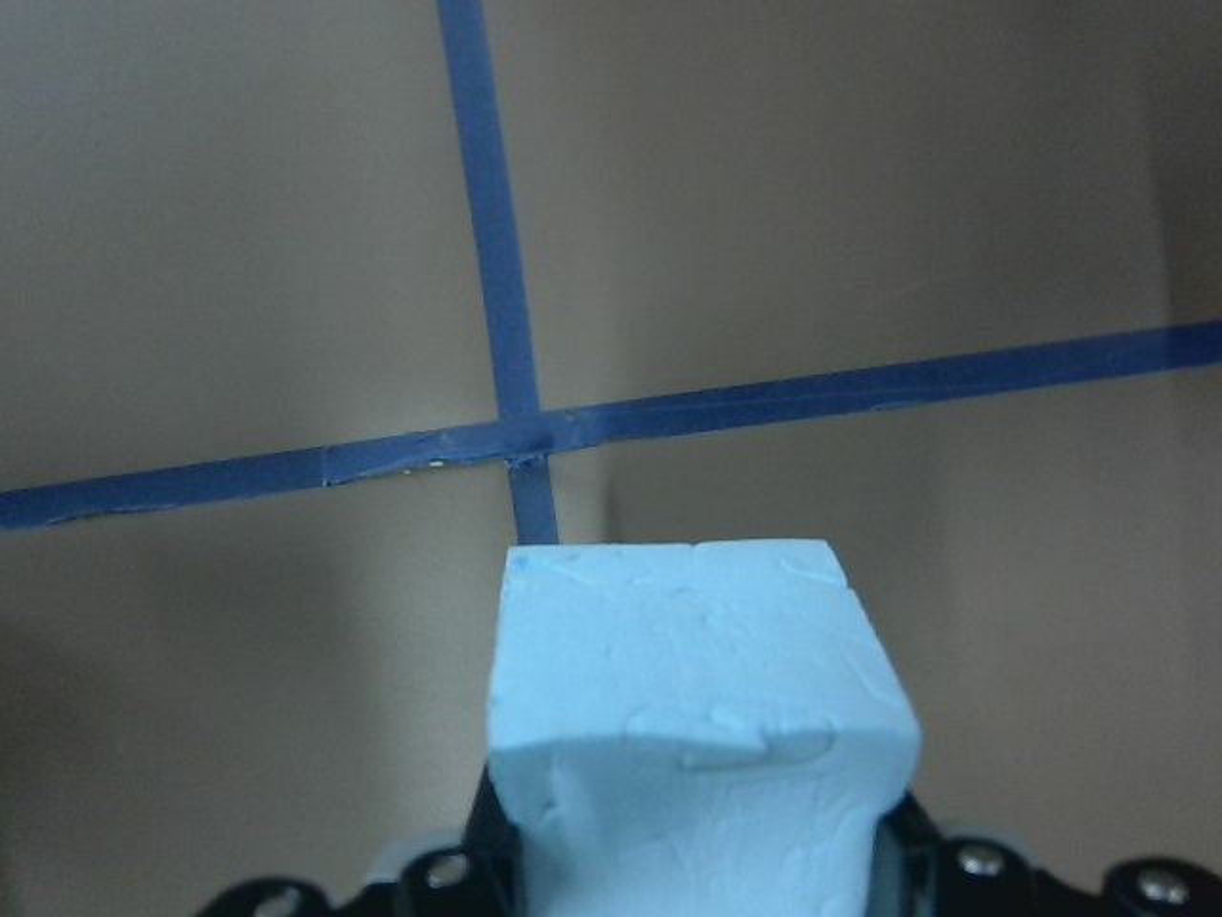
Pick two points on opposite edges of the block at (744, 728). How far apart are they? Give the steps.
Actual size ~ 5.9 cm
Edges: (489, 728), (917, 728)
Size in pixels = 917 - 489 = 428 px
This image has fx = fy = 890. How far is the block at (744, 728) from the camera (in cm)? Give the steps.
Distance from the camera = focal length * actual size / size in pixels = 890 * 5.9 / 428 = 12.3 cm
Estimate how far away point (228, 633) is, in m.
0.225
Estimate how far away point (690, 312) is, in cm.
20.8
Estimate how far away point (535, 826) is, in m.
0.121
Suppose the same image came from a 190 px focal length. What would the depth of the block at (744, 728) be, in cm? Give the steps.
Distance from the camera = focal length * actual size / size in pixels = 190 * 5.9 / 428 = 2.6 cm
